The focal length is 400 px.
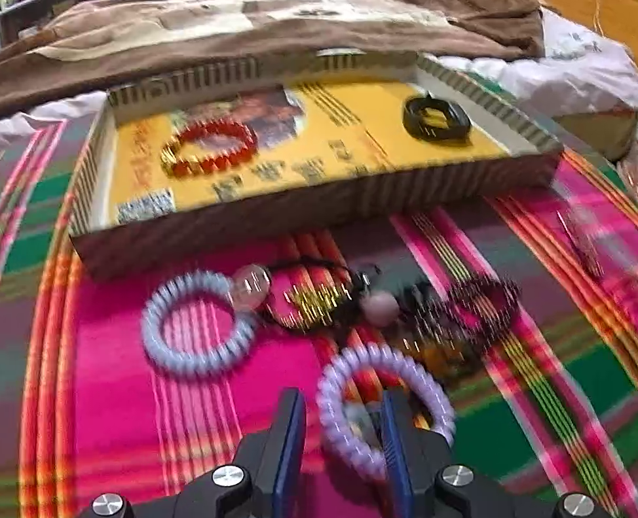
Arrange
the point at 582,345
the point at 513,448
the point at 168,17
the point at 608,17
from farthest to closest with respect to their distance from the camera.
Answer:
the point at 608,17 > the point at 168,17 > the point at 582,345 > the point at 513,448

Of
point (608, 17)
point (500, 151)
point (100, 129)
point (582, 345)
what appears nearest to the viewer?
point (582, 345)

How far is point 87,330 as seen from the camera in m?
0.172

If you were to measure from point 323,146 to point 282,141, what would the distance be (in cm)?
3.1

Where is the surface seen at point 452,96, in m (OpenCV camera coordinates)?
(0.131, -0.166, 0.367)

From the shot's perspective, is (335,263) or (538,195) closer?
(335,263)

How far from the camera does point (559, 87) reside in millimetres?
741

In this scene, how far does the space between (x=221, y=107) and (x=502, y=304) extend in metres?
0.292

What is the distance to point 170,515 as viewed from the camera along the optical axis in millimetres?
63

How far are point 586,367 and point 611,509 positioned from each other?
0.073 metres

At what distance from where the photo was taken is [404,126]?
317 mm

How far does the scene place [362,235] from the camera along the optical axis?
0.735 feet

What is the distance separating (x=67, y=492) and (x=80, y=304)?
99 mm

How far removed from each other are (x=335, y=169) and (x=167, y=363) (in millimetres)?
168

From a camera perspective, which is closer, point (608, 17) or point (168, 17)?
point (168, 17)

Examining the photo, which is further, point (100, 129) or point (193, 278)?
point (100, 129)

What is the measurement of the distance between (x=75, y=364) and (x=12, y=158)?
29.5cm

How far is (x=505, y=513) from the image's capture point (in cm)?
5.6

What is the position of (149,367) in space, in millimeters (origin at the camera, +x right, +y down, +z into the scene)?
(-74, 45, 159)

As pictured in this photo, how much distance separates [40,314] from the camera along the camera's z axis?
0.178 m

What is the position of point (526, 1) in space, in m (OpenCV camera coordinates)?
(0.706, -0.939, 1.072)

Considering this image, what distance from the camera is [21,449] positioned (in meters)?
0.124

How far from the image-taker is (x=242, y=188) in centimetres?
24.9
